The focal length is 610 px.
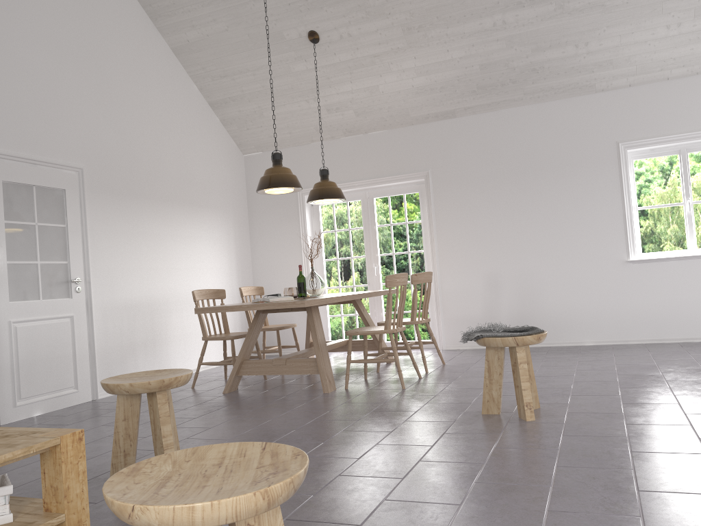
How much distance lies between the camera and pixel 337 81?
678cm

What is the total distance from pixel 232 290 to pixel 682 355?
490 cm

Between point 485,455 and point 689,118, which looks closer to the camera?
point 485,455

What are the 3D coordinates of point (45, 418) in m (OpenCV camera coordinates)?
(-2.33, 1.19, 4.64)

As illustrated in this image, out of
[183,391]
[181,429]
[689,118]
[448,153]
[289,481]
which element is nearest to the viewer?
[289,481]

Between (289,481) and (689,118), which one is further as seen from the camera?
(689,118)

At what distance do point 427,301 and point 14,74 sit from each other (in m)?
4.00

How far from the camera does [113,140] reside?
5.84m

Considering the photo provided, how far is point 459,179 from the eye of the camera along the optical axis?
693 centimetres

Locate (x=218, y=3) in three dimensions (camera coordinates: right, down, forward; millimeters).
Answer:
(-1347, -2648, 6204)

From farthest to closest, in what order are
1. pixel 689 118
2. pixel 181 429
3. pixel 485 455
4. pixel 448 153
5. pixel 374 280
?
pixel 374 280 > pixel 448 153 > pixel 689 118 > pixel 181 429 > pixel 485 455

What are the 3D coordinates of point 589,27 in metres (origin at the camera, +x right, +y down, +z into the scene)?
(2.27, -2.25, 5.79)

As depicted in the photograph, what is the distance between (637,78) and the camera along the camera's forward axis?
6.16 m

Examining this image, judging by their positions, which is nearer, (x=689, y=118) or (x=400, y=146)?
(x=689, y=118)

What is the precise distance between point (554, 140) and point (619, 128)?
2.12ft

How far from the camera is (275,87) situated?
6.98 meters

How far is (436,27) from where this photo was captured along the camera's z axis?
19.8 ft

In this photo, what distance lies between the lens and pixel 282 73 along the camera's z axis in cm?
681

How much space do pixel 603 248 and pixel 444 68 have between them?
252cm

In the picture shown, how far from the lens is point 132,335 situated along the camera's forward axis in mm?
5846

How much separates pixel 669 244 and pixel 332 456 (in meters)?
4.88

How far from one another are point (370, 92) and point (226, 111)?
1.84m

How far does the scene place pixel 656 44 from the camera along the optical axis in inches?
229
